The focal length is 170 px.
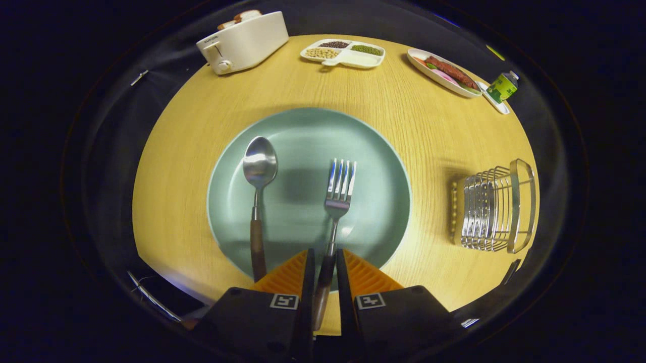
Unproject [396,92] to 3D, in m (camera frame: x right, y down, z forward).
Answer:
(0.106, -0.169, 0.197)

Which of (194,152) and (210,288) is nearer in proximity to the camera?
(210,288)

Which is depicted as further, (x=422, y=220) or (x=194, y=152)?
(x=194, y=152)

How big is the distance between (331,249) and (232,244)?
0.341 feet

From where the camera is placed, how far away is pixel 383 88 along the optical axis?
20.0cm

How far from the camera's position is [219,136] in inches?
7.77

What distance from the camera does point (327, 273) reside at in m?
0.125

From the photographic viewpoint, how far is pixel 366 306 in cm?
5.6

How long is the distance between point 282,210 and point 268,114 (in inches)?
6.00

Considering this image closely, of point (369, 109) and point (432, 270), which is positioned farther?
point (369, 109)

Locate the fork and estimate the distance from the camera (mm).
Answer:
(337, 201), 160 mm

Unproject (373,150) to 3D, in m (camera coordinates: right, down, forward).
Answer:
(0.048, -0.046, 0.166)

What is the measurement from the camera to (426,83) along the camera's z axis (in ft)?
0.669

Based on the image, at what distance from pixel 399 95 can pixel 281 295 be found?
0.291 metres

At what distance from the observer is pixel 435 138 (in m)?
0.177

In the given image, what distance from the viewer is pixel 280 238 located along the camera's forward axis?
0.508 ft

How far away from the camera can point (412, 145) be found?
0.579ft

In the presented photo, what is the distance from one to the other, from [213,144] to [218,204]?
0.116m
